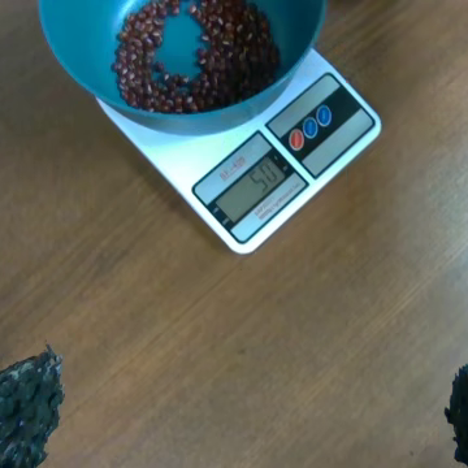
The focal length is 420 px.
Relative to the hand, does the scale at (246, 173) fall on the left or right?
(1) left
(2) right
(1)
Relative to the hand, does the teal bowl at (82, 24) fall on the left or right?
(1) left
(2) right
(1)
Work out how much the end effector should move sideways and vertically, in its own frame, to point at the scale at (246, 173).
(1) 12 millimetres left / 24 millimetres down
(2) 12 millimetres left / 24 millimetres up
(1)
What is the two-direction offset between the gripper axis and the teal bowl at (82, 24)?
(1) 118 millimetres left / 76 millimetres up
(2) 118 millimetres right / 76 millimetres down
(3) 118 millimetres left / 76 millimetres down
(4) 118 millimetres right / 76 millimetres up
(1)
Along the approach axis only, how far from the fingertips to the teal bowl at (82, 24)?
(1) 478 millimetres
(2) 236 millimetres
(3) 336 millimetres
(2)
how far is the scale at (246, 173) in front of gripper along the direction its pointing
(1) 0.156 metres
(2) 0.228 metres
(2)
